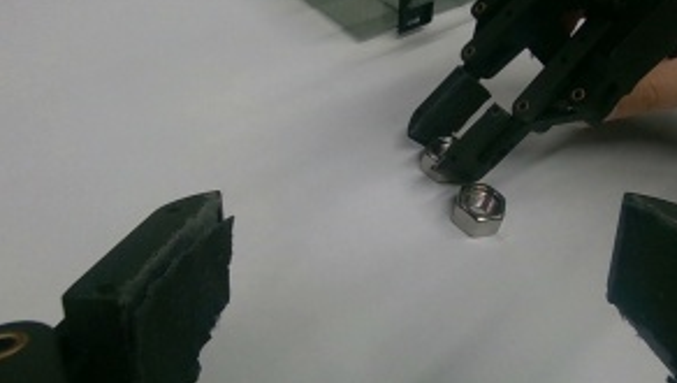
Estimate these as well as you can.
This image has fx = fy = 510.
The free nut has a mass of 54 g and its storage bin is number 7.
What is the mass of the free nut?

The free nut has a mass of 54 g.

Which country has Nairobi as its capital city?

Kenya

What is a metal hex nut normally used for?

Fastening onto a bolt

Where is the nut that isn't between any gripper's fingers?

It is on the white surface, next to the nut held by the other gripper.

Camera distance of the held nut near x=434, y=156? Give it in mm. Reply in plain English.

It's roughly 239 millimetres from the lens.

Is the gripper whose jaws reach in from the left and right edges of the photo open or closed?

Open

